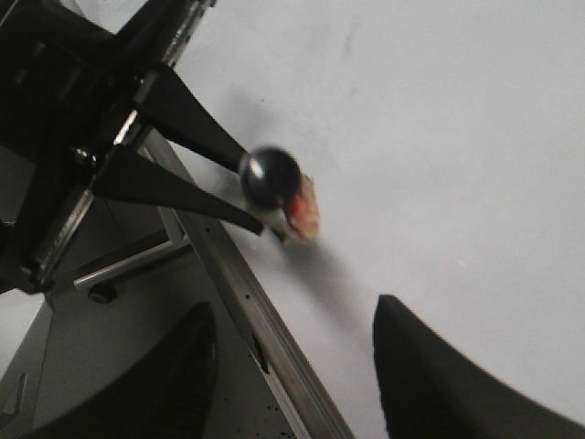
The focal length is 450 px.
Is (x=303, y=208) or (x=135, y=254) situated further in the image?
(x=135, y=254)

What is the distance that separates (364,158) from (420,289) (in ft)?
0.25

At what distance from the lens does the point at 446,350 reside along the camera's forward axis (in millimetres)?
85

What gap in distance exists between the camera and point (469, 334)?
0.20 m

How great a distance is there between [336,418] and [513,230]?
12.4cm

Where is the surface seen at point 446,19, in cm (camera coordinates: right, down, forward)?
(7.7, -9.8, 23.2)

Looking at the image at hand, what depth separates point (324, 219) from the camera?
0.26 meters

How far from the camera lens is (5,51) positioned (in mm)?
166

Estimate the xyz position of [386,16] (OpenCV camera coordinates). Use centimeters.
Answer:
(5.1, -11.0, 25.7)

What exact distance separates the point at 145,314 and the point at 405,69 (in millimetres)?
1216

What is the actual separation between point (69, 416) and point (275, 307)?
20.1 cm

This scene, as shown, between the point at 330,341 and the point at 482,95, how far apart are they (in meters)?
0.14

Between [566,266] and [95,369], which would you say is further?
[95,369]

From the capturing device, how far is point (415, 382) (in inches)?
3.30

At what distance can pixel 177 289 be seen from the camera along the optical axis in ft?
4.34

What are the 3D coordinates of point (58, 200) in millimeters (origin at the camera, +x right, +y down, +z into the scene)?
(-98, -4, 186)

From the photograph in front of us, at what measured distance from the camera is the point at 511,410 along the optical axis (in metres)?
0.07

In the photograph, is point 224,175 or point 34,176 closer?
point 34,176

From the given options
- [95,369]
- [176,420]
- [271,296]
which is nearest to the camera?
[176,420]

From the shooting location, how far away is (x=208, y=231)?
1.031 feet

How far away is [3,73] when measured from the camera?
0.551 feet

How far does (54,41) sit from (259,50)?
176 millimetres

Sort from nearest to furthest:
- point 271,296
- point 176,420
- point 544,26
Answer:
1. point 176,420
2. point 544,26
3. point 271,296
